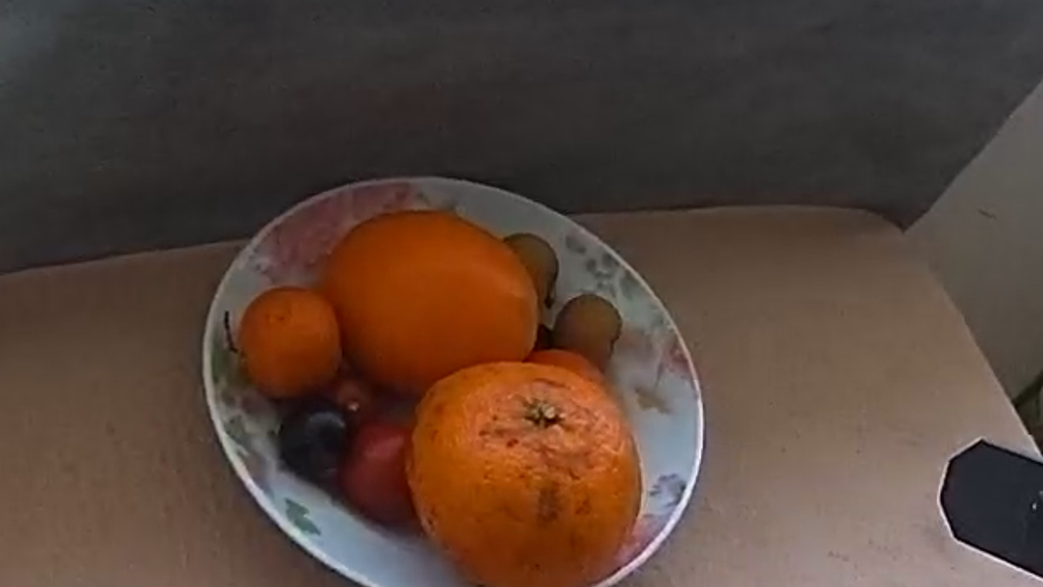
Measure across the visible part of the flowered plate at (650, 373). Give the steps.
Physical size ≈ 17.7 cm
Opposite edges: (221, 284), (685, 507)
Apparent size = √((685 − 221)² + (507 − 284)²) = 515 px
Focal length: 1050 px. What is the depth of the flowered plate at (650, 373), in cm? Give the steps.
Distance = focal length × physical size / apparent size = 1050 × 17.7 / 515 = 36.1 cm
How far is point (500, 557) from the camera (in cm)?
29.1
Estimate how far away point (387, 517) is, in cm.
33.8
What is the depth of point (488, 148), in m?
0.389
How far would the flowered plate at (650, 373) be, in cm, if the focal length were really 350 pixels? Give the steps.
Distance = focal length × physical size / apparent size = 350 × 17.7 / 515 = 12.0 cm
